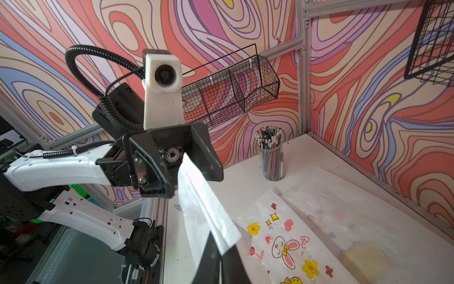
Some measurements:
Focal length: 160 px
### How far am I from the bunny-printed bag at pixel (283, 243), measured at the fingertips? Measure in inches. Answer in a sentence.
Measured from the fingertips, the bunny-printed bag at pixel (283, 243) is 17.4in away.

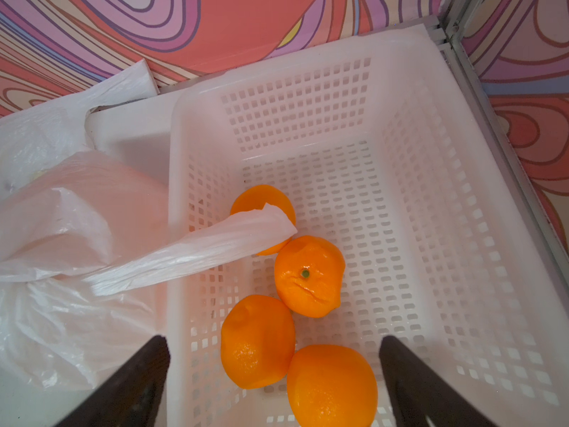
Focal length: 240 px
### How far am I from the white perforated basket at pixel (312, 91), measured at the fingertips? Measure in inches. Answer in a sentence.
Measured from the fingertips, the white perforated basket at pixel (312, 91) is 10.1in away.

